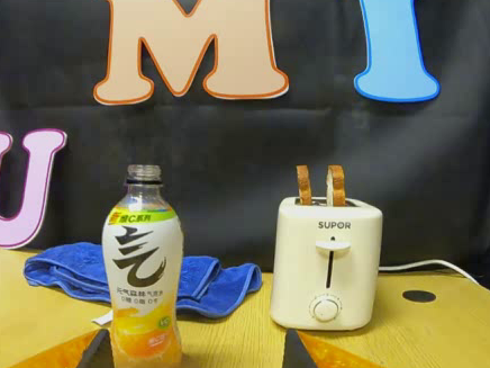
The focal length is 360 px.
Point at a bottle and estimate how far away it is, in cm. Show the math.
Location: (141, 227)
Opposite edges: (107, 274), (179, 274)
Size in the image = 179 - 107 = 72 px
Physical size ~ 5.6 cm
Distance = focal length * physical size / size in the image = 360 * 5.6 / 72 = 28.0 cm
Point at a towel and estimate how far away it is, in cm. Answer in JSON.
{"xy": [65, 267], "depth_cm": 52.9}
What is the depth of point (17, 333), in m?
0.346
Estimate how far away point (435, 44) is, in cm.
54.6
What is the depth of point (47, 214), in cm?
76.6
